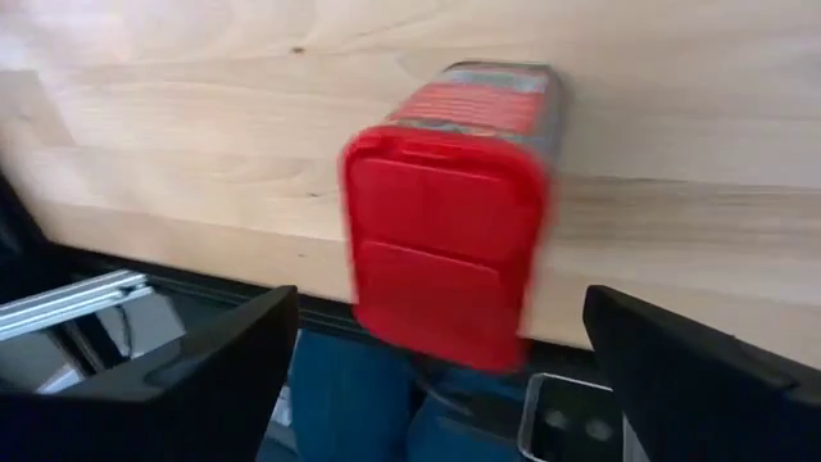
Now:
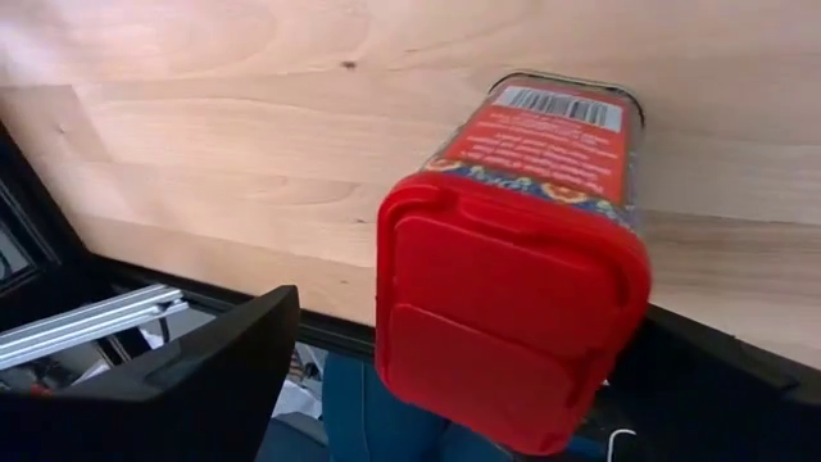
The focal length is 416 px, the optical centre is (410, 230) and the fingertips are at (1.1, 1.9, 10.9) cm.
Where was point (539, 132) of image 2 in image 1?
[469, 96]
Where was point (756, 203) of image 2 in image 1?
[668, 164]
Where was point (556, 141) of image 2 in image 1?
[482, 101]
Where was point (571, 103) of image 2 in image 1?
[500, 76]
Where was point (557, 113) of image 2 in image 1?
[487, 83]
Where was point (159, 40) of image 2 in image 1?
[126, 26]
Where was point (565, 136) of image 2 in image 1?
[490, 97]
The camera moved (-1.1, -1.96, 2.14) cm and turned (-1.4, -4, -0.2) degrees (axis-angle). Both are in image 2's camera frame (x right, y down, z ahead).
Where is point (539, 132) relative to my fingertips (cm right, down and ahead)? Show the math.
Match in image 1: (469, 96)
Lens distortion: small
Without the rotation = (469, 96) rotated by (1.4, 4, 0.2) degrees = (500, 83)
Shift in y = 83 - 132 = -49 px
Pixels from centre = 83 - 230 = -147 px
Depth = (focal length * move down - pixels from centre * move ahead) / shift = (416 * (-1.96) - (-147) * 2.14) / (-49) = (-815.36 - (-314.58)) / (-49) = -500.78 / (-49) = 10.2 cm
Right of the camera = (x - centre x) * depth / focal length = (539 - 410) * 10.2 / 416 = 3.2 cm
Down from the camera = (y - centre y) * depth / focal length = (132 - 230) * 10.2 / 416 = -2.4 cm
Offset = (right, down, depth) - fingertips = (3.2, -2.4, 10.2) - (1.1, 1.9, 10.9) = (2.1, -4.3, -0.7) cm
If I closed now, would that point be between the fingertips? no
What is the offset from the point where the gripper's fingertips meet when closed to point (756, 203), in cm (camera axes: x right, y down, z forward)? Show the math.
Match in image 1: (668, 164)
Lens distortion: small
Without the rotation = (668, 164) rotated by (1.4, 4, 0.2) degrees = (712, 151)
Shift in y = 151 - 203 = -52 px
Pixels from centre = 151 - 230 = -79 px
Depth = (focal length * move down - pixels from centre * move ahead) / shift = (416 * (-1.96) - (-79) * 2.14) / (-52) = (-815.36 - (-169.06)) / (-52) = -646.3 / (-52) = 12.4 cm
Right of the camera = (x - centre x) * depth / focal length = (756 - 410) * 12.4 / 416 = 10.3 cm
Down from the camera = (y - centre y) * depth / focal length = (203 - 230) * 12.4 / 416 = -0.8 cm
Offset = (right, down, depth) - fingertips = (10.3, -0.8, 12.4) - (1.1, 1.9, 10.9) = (9.2, -2.7, 1.5) cm
If I closed now, would that point be between the fingertips? no
